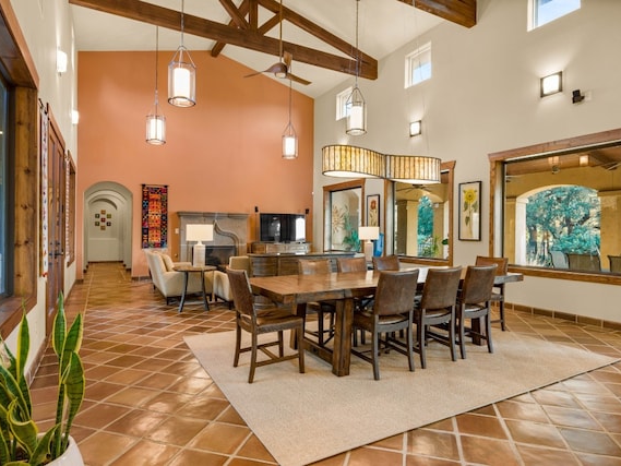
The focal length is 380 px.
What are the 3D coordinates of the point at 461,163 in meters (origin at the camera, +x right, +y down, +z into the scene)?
(2.61, -1.21, 6.62)

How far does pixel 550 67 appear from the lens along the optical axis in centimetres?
529

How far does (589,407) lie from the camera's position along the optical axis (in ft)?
8.55

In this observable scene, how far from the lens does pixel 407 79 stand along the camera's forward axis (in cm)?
780

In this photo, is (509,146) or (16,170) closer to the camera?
(16,170)

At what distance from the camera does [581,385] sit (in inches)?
117

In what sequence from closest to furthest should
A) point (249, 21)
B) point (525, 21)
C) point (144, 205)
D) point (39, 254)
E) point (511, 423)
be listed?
point (511, 423) → point (39, 254) → point (525, 21) → point (249, 21) → point (144, 205)

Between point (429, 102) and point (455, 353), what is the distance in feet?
17.2

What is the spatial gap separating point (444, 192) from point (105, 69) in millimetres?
7947

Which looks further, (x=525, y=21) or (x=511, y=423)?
(x=525, y=21)

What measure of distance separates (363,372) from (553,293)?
3.64 metres

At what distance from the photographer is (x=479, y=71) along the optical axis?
6269mm

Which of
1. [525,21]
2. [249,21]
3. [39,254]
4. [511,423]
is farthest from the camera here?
[249,21]

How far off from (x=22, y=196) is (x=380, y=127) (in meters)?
7.17

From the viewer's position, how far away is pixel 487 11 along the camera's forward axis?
615 centimetres

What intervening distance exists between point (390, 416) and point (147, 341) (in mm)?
2701

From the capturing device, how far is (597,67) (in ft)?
15.7

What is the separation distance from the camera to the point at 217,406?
251cm

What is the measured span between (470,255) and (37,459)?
6.39 meters

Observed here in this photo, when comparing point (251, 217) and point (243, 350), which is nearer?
point (243, 350)

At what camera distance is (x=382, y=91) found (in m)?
8.45

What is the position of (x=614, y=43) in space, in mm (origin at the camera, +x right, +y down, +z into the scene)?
(3650, -2280, 4631)

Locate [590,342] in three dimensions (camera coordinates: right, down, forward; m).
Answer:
(3.02, 1.18, 4.15)
